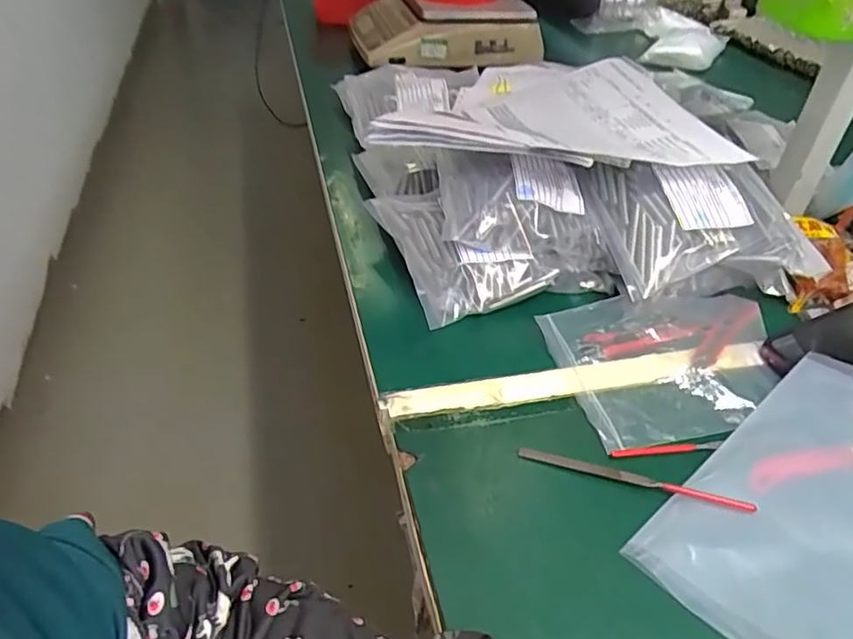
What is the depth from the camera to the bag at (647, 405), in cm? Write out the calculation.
Opposite edges: (539, 330), (766, 330)
Real span parallel to the image plane ≈ 18.9 cm
Span in pixels = 766 − 539 = 227 px
Focal length ≈ 620 px
Distance = focal length × real span ÷ span in pixels = 620 × 18.9 ÷ 227 = 51.6 cm
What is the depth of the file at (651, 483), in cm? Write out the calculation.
Opposite edges: (516, 452), (757, 510)
Real span parallel to the image plane ≈ 17.0 cm
Span in pixels = √((757 − 516)² + (510 − 452)²) = 248 px
Distance = focal length × real span ÷ span in pixels = 620 × 17.0 ÷ 248 = 42.5 cm
